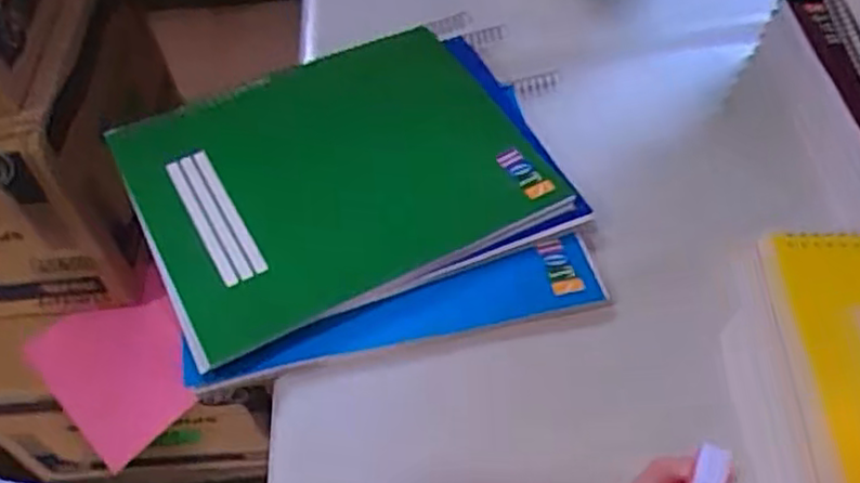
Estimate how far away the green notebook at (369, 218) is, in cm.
51.5
